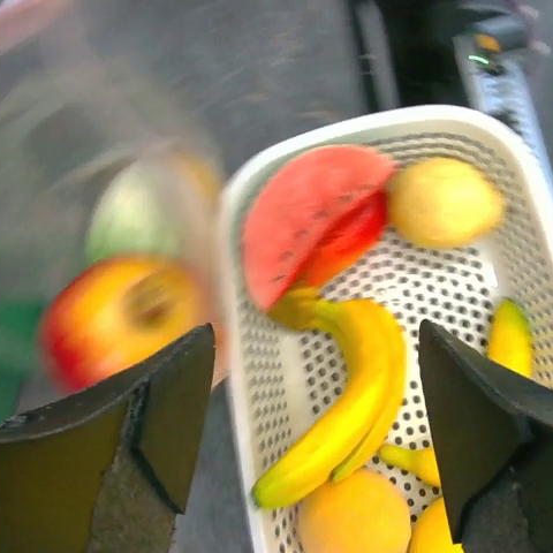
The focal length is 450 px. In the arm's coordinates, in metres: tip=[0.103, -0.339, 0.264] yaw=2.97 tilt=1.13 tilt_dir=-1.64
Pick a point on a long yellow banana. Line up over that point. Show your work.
Long yellow banana: at (303, 469)
Spot straight below the gripper: (373, 363)
Gap right in the image ≈ -0.041 m
Gap up in the image ≈ -0.064 m
Image right, in the arm's axes = (cos(yaw), sin(yaw)) = (cos(2.97), sin(2.97)) = (-0.985, 0.171)
Image up, in the arm's axes = (-sin(yaw), cos(yaw)) = (-0.171, -0.985)
Move = gap right × image right + gap up × image up = -0.041 × (-0.985, 0.171) + (-0.064) × (-0.171, -0.985) = (0.051, 0.056) m
Goal = tip + move = (0.103, -0.339) + (0.051, 0.056) = (0.154, -0.283) m
Length of the move = √(0.051² + 0.056²) = 0.076 m
Lined up before moving (within 0.02 m)? 0.076 ≥ 0.02, so no
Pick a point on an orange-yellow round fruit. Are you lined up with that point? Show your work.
Orange-yellow round fruit: at (354, 515)
Spot straight below the gripper: (373, 363)
Gap right in the image ≈ -0.017 m
Gap up in the image ≈ -0.100 m
Image right, in the arm's axes = (cos(yaw), sin(yaw)) = (cos(2.97), sin(2.97)) = (-0.985, 0.171)
Image up, in the arm's axes = (-sin(yaw), cos(yaw)) = (-0.171, -0.985)
Move = gap right × image right + gap up × image up = -0.017 × (-0.985, 0.171) + (-0.100) × (-0.171, -0.985) = (0.034, 0.096) m
Goal = tip + move = (0.103, -0.339) + (0.034, 0.096) = (0.137, -0.243) m
Length of the move = √(0.034² + 0.096²) = 0.102 m
Lined up (within 0.02 m)? 0.102 ≥ 0.02, so no
